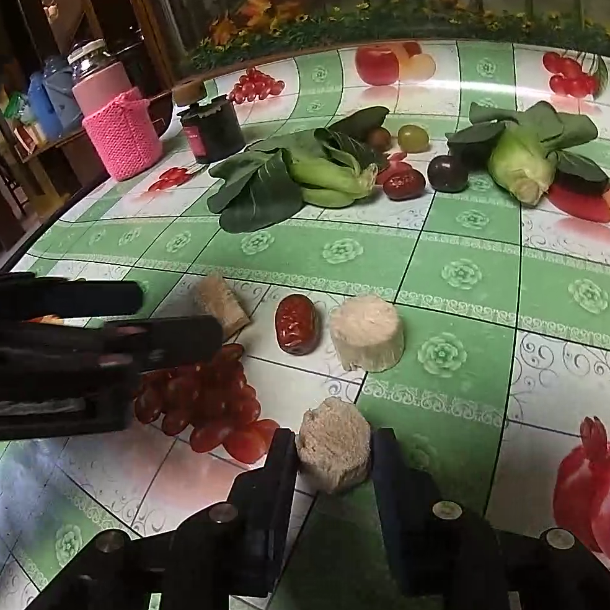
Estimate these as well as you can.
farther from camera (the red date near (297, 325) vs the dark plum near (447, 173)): The dark plum
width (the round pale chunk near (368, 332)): 2.8 centimetres
